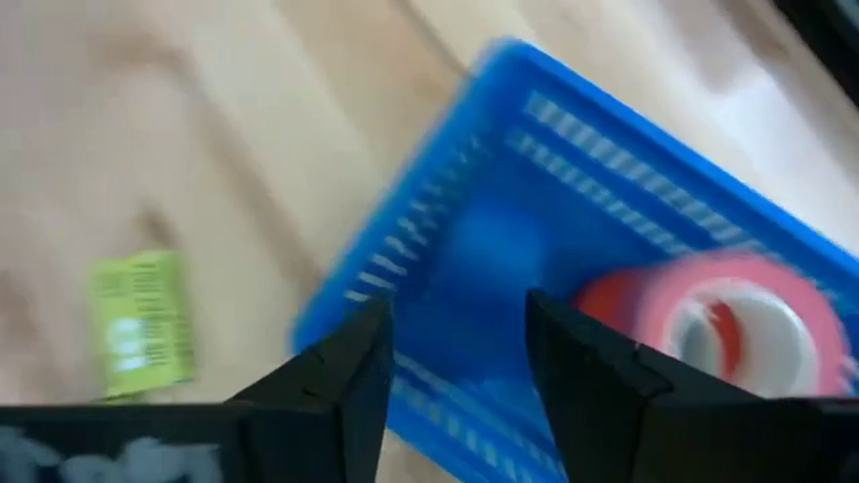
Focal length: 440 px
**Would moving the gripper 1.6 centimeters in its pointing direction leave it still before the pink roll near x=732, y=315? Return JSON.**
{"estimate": true}

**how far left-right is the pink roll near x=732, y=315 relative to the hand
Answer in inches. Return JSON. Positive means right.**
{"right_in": 3.5}

